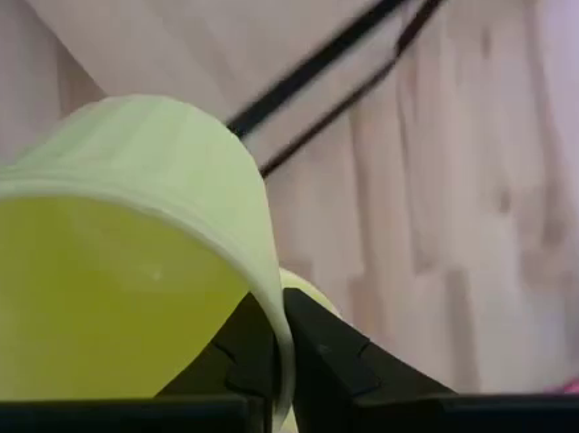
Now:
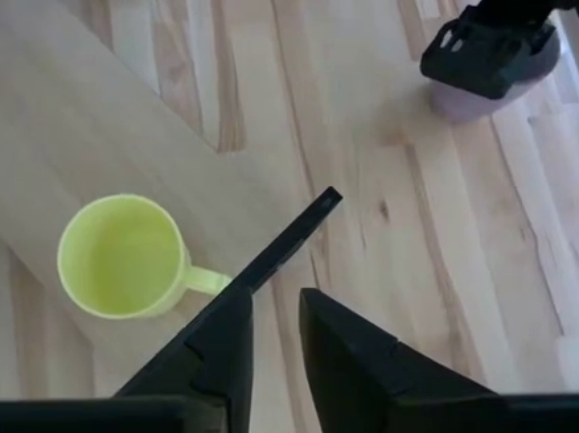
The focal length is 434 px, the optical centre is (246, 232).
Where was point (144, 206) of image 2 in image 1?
out of view
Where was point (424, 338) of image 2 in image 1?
[517, 190]
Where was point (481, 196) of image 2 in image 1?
out of view
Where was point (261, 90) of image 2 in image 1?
out of view
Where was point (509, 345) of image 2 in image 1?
out of view
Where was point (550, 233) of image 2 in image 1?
out of view
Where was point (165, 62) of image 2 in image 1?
out of view
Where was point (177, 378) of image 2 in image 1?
on the gripper
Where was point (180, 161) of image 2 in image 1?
out of view
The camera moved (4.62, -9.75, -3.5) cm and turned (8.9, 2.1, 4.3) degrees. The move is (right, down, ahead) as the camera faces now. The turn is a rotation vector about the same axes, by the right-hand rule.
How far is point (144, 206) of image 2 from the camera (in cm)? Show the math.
Same point in image 1: out of view, so can't triangulate
Depth by eye ≈ 30.9 cm
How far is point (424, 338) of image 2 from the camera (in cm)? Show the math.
Same point in image 1: (517, 190)
Lens distortion: small
Corrected for the turn = (517, 190) rotated by (-8.9, -2.1, -4.3) degrees = (492, 239)
Shift in y = 239 - 338 = -99 px
Pixels from centre = 239 - 232 = 7 px
Depth = (focal length * move down - pixels from centre * move ahead) / shift = (434 * (-9.75) - 7 * (-3.5)) / (-99) = (-4231.5 - (-24.5)) / (-99) = -4207 / (-99) = 42.5 cm
